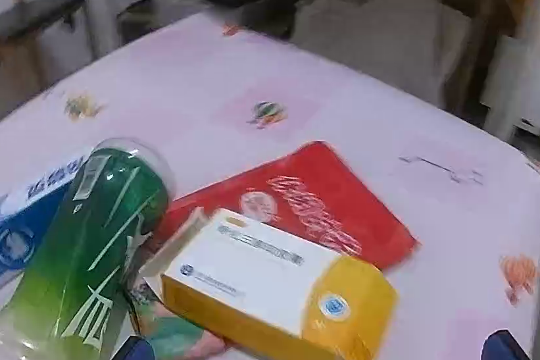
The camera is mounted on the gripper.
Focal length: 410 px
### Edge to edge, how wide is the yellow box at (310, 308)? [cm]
7.6 centimetres

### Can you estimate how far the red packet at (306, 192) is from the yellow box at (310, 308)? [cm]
12.8 centimetres

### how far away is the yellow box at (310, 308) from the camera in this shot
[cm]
22.0 centimetres

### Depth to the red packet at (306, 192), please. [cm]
32.5 centimetres

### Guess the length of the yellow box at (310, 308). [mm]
131 millimetres

